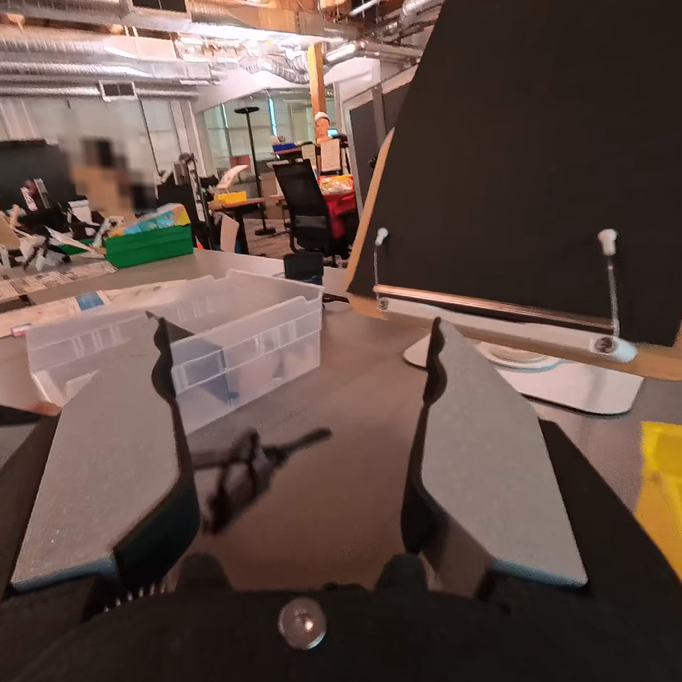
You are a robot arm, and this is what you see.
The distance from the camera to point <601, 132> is three hundred fifty-two millimetres.
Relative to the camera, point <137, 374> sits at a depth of ninety-five millimetres.
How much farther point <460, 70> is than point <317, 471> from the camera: one hundred twenty millimetres.
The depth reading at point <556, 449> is eighty-four millimetres.
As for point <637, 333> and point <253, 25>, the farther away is point <253, 25>.
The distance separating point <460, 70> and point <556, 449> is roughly four hundred eighty-three millimetres.
